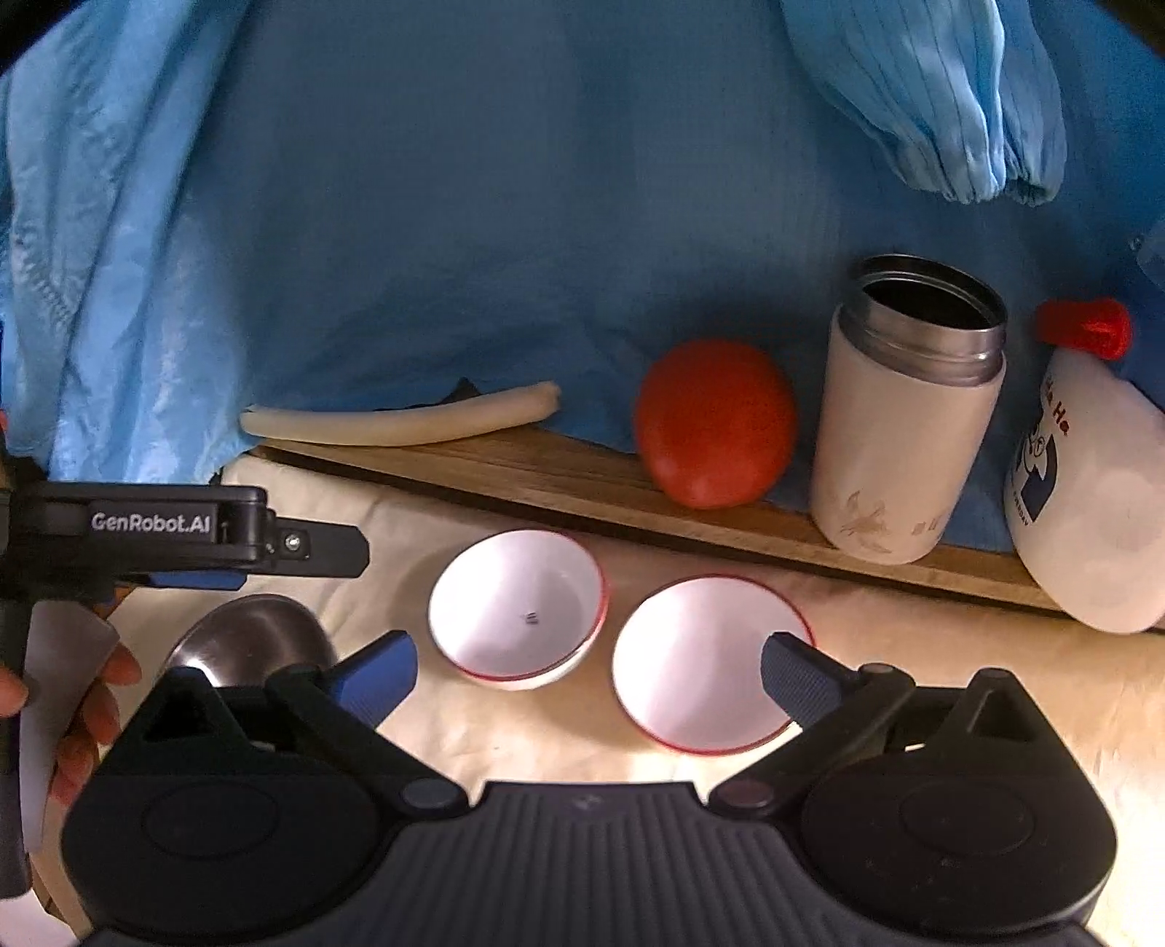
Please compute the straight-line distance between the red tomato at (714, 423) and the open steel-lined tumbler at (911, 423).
7.5 centimetres.

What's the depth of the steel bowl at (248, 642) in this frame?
24.2 centimetres.

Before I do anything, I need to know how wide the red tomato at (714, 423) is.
6.8 centimetres.

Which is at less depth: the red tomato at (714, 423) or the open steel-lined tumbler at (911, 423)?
The open steel-lined tumbler.

